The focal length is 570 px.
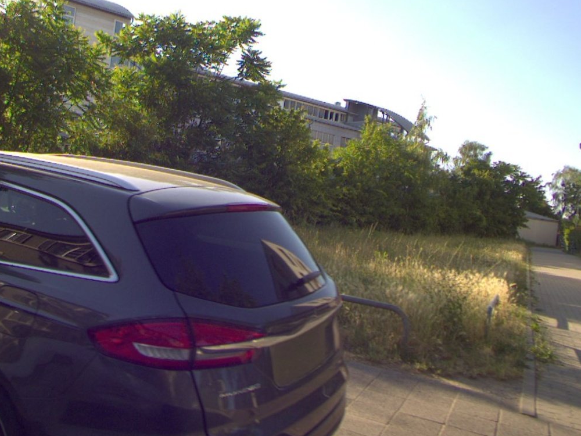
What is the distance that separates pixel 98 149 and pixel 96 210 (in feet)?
72.9

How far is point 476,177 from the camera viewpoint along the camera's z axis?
206 ft

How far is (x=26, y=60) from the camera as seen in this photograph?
751 inches

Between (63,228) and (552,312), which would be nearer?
(63,228)

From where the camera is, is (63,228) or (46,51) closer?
(63,228)

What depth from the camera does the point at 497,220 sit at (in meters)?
59.6

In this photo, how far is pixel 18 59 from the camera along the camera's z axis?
62.5 ft

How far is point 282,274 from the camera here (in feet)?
7.99

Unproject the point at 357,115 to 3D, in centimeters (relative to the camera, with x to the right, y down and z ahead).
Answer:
(845, -1301, 7803)

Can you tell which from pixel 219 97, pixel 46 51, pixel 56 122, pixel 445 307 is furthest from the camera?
pixel 219 97

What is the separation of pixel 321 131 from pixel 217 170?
139 feet

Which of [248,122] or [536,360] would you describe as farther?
[248,122]

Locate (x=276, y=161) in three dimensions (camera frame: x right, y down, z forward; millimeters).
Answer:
(-802, -2786, 29845)

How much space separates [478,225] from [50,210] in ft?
194

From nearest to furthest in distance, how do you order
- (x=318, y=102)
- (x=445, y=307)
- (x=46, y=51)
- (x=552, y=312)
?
1. (x=445, y=307)
2. (x=552, y=312)
3. (x=46, y=51)
4. (x=318, y=102)

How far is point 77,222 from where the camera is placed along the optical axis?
2.20m

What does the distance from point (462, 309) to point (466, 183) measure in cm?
5747

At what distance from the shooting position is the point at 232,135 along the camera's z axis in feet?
88.5

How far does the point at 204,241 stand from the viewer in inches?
88.3

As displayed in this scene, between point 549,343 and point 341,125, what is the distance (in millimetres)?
66150

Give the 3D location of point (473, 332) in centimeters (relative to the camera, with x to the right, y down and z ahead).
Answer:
(190, 117, 661)

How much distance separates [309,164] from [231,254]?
96.2ft

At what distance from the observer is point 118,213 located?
2.19 metres
